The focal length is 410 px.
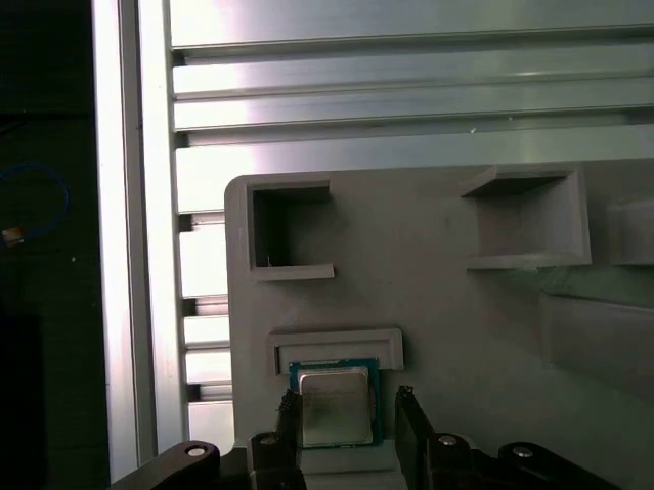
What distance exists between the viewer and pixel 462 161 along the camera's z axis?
193 millimetres

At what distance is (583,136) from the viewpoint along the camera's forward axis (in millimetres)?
194

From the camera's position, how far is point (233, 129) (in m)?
0.195

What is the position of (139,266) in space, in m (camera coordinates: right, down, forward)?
(-0.089, 0.010, 0.192)

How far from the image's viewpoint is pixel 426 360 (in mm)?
182

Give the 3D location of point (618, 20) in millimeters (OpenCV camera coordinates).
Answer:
(143, -110, 198)

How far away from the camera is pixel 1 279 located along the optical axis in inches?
40.68

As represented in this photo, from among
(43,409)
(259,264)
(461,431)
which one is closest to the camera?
(259,264)

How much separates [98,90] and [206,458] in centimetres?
17.8

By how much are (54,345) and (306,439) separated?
3.665ft

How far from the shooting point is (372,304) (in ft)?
0.602

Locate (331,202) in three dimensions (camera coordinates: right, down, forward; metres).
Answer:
(0.002, -0.020, 0.186)

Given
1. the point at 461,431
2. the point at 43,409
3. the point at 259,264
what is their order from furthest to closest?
the point at 43,409
the point at 461,431
the point at 259,264

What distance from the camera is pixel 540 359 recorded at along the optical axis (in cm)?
18.3

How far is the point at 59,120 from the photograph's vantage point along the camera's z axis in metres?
1.060

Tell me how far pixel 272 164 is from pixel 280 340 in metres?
0.082

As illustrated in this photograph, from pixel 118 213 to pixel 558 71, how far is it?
0.224 metres

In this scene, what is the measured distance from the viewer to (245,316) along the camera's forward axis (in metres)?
0.183

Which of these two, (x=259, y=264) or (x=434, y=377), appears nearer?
(x=259, y=264)

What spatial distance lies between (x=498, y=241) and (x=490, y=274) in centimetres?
1.5

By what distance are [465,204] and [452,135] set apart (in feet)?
0.114

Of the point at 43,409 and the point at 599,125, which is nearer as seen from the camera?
the point at 599,125

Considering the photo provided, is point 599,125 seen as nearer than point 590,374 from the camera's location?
No
